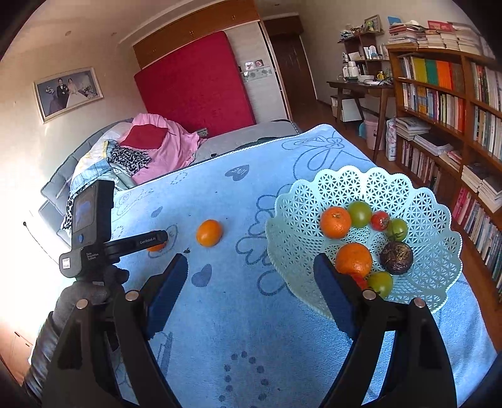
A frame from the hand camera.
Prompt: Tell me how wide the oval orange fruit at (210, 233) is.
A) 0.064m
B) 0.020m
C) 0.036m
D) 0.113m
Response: C)

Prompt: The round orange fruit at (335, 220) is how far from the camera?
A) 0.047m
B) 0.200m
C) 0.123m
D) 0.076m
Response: B)

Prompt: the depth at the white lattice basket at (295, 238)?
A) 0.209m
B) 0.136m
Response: A)

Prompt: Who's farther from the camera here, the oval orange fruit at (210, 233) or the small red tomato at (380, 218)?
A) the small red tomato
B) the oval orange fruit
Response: B)

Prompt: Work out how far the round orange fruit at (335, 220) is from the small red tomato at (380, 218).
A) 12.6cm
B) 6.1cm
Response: B)

